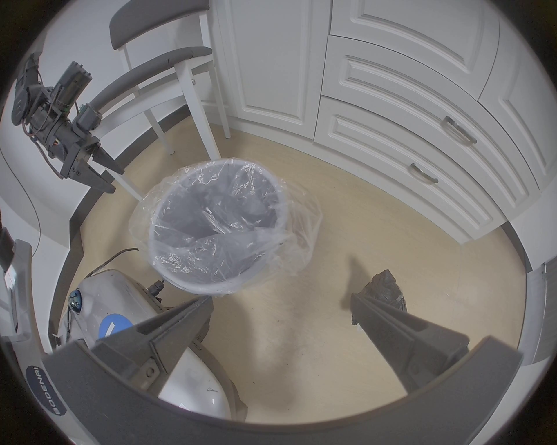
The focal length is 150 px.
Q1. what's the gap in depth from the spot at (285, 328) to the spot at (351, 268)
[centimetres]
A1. 6.4 centimetres

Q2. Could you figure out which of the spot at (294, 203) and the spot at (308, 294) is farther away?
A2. the spot at (308, 294)

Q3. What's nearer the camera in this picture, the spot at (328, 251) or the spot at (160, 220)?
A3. the spot at (160, 220)

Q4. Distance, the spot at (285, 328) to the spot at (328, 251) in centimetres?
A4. 24.5 centimetres

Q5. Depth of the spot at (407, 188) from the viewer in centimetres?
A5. 43.5 centimetres

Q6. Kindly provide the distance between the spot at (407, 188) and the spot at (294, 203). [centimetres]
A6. 50.5 centimetres

